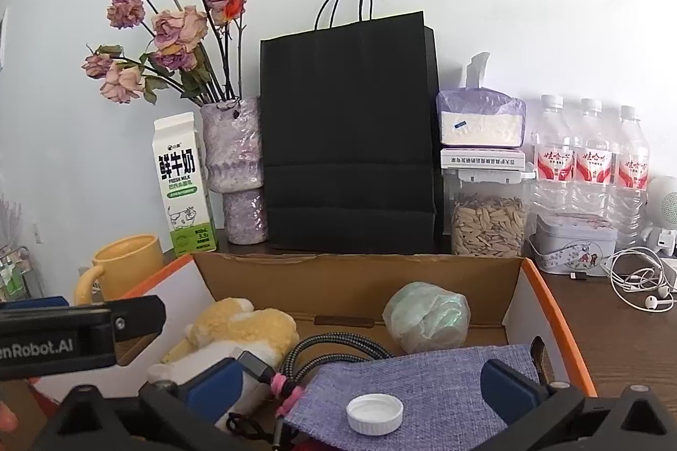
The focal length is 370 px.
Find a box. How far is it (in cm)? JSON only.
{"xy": [555, 309], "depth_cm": 20.5}
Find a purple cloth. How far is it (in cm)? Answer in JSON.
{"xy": [431, 393], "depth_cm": 20.0}
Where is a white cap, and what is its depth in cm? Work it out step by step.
Location: (375, 413)
Opposite edges: (346, 415), (403, 415)
Apparent size = 403 - 346 = 57 px
Actual size: about 2.8 cm
Distance = focal length * actual size / apparent size = 370 * 2.8 / 57 = 18.2 cm
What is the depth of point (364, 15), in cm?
46.5
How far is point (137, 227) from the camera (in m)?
0.823
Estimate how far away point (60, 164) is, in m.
0.863
